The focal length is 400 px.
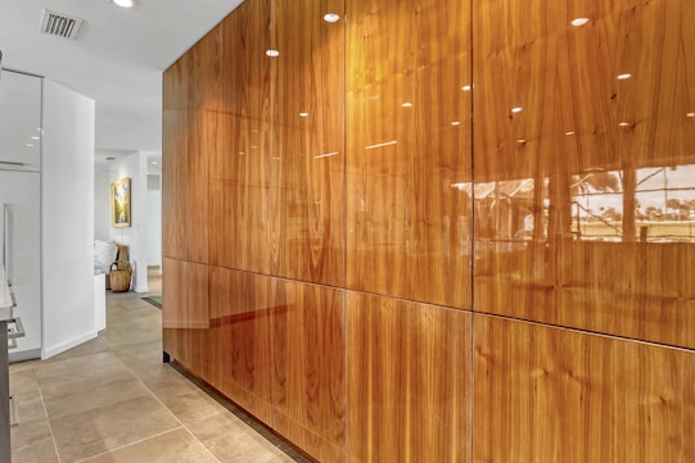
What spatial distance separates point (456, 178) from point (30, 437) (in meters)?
2.83

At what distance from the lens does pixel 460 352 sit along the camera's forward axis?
4.61 feet

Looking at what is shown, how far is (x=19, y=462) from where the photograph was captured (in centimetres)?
209

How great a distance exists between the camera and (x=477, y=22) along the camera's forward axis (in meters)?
1.33

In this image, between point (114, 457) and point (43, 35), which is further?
point (43, 35)

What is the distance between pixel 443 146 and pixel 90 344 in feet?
14.4

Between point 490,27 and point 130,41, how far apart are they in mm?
2781

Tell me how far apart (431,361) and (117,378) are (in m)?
2.91

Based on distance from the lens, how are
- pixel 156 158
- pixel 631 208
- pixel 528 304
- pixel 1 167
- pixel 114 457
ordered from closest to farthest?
pixel 631 208 → pixel 528 304 → pixel 114 457 → pixel 1 167 → pixel 156 158

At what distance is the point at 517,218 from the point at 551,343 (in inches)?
14.8

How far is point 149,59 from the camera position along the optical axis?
10.8 feet

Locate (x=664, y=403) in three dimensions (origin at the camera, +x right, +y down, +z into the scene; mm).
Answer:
(769, 417, 1019)

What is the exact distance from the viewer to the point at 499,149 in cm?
129

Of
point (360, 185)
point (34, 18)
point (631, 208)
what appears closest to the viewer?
point (631, 208)

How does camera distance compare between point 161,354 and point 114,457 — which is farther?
point 161,354

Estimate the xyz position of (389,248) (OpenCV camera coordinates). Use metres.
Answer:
(0.17, 0.07, 1.64)

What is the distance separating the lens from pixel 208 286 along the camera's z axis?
2.91 m

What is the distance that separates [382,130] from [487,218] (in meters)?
0.59

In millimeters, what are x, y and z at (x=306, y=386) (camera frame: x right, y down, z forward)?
(-214, 796, 2068)

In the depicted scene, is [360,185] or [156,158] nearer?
[360,185]

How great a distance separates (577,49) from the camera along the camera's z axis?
1123 mm

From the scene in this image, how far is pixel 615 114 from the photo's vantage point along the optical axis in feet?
3.50

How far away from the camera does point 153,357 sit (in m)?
3.80
